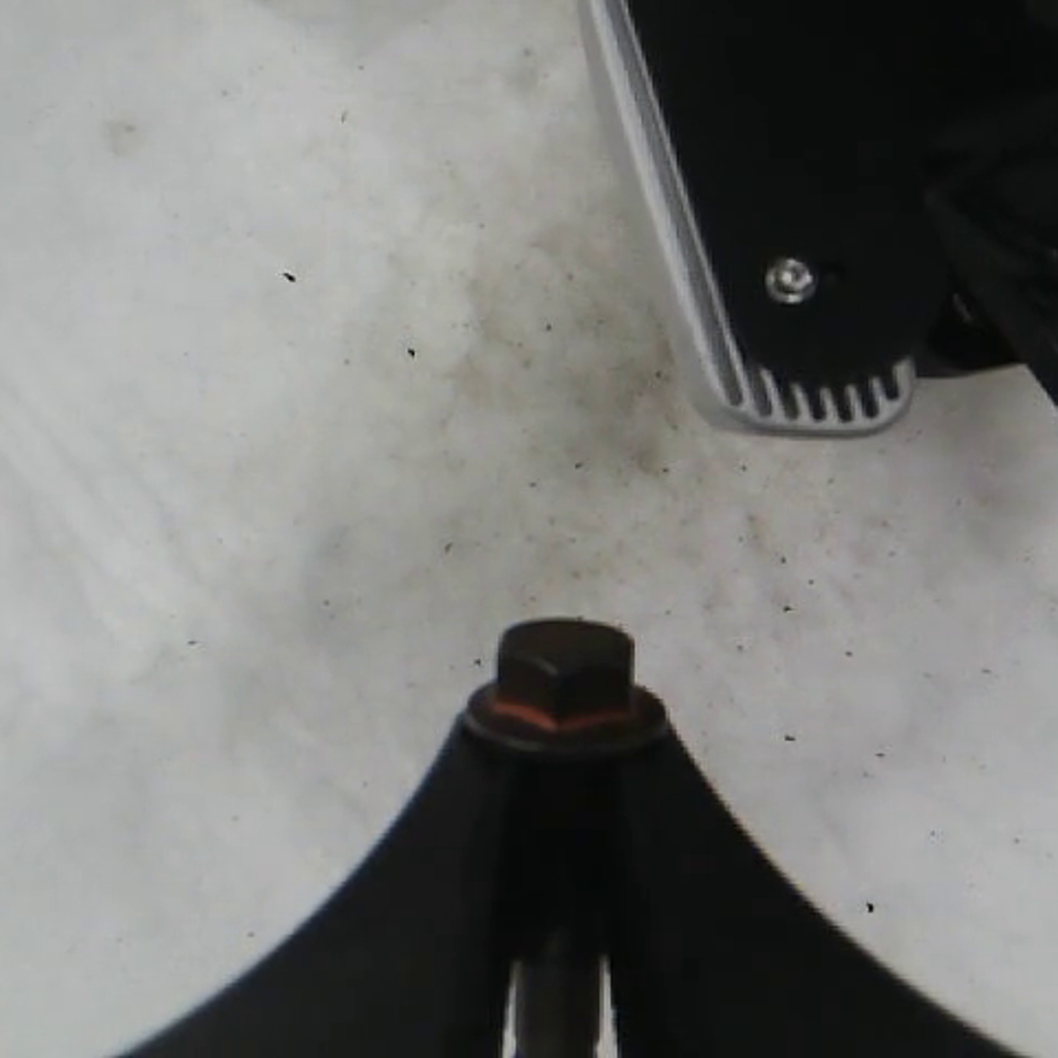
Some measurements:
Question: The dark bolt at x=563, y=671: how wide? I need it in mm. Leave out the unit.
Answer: 13

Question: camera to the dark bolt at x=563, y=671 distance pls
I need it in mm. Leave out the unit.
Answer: 104

